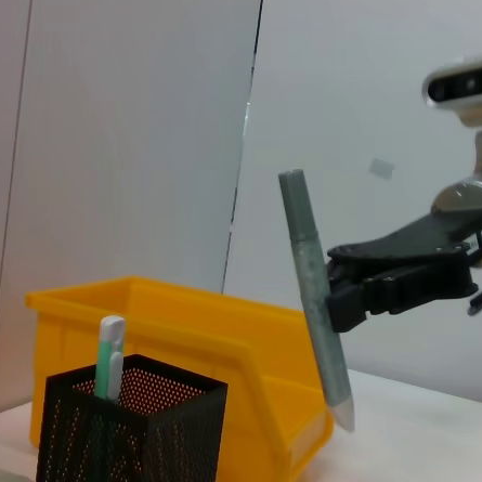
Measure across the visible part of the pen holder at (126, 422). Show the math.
Physical size ~ 9.6 cm
Edge pixels: (43, 418), (223, 418)
Size in pixels = 223 - 43 = 180 px
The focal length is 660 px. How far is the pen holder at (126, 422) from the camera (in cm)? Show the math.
Depth = focal length * physical size / size in pixels = 660 * 9.6 / 180 = 35.2 cm
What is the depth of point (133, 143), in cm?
68.0
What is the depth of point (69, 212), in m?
0.608
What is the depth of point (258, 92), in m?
0.890
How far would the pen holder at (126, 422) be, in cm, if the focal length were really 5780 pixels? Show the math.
Depth = focal length * physical size / size in pixels = 5780 * 9.6 / 180 = 308.3 cm
